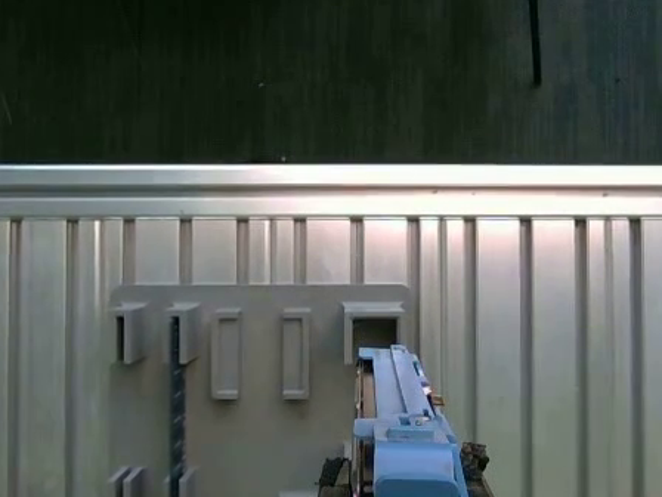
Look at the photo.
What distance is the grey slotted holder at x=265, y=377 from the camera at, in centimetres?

Somewhere near 40.1 centimeters.

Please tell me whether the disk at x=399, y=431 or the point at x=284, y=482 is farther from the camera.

The farther one is the point at x=284, y=482.

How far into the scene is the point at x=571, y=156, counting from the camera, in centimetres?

Approximately 122.2 centimeters.

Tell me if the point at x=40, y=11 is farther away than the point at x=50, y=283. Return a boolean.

True

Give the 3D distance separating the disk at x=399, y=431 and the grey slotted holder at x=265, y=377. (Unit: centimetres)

It's about 27.0 centimeters.

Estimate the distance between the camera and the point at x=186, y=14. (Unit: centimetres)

I'd estimate 124.2 centimeters.

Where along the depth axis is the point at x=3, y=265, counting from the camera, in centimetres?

About 41.7 centimeters.

